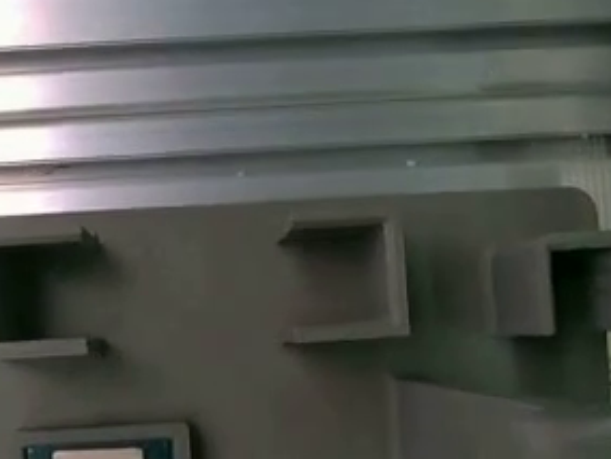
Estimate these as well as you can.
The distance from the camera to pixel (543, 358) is 0.299 m.
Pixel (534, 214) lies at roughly 0.305 m from the camera.
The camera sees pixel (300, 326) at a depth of 0.287 m.
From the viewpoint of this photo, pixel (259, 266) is 0.288 m away.
